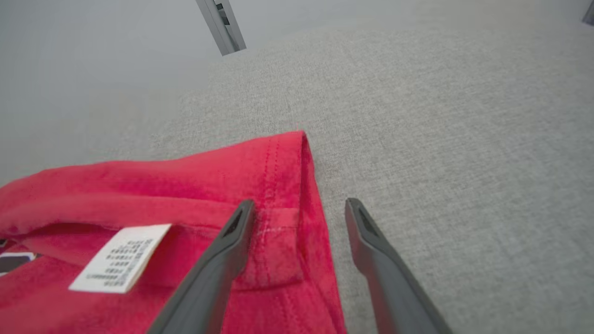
Does the white care label at x=119, y=258 fall at a range of less than 20 centimeters from the camera?
(1) No (2) Yes
Answer: 2
Depth estimate for point x=447, y=172, please.
(1) 12 centimeters (2) 21 centimeters
Answer: 1
Point x=445, y=285 is how far from the camera?
(1) 9 centimeters (2) 17 centimeters (3) 12 centimeters
Answer: 1
point x=349, y=31 or point x=420, y=272 nearer to camera
(1) point x=420, y=272 (2) point x=349, y=31
Answer: 1
Given point x=490, y=292 and point x=449, y=41, return the one farther from the camera.
(1) point x=449, y=41 (2) point x=490, y=292
Answer: 1
How far does point x=142, y=133 lie from the point of view of this shot?
(1) 2 centimeters (2) 4 centimeters (3) 10 centimeters (4) 21 centimeters
Answer: 4
Report the point-to-point distance between the white care label at x=119, y=258 and point x=420, y=272.
(1) 12 centimeters (2) 26 centimeters (3) 55 centimeters
Answer: 1
